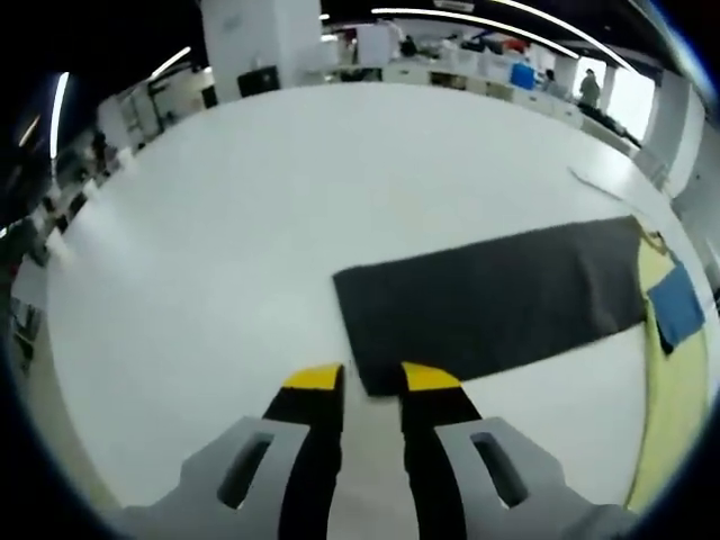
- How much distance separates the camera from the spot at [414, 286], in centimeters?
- 15.7 cm
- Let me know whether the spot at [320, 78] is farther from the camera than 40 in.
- Yes
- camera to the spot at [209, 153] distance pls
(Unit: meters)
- 0.361 m
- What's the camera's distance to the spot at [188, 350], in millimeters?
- 126 mm
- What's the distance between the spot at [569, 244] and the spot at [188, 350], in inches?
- 13.1 in
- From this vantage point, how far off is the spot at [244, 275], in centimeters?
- 16.8 cm
